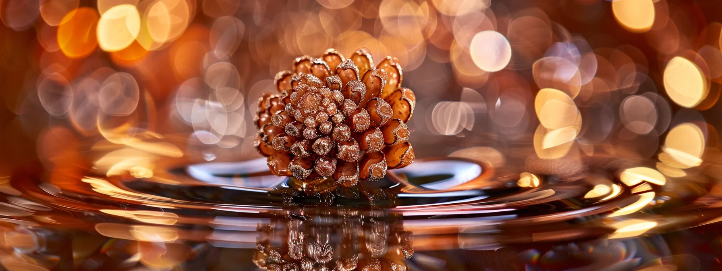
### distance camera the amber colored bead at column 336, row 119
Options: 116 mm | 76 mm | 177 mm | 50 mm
116 mm

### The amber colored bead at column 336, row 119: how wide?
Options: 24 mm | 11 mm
24 mm

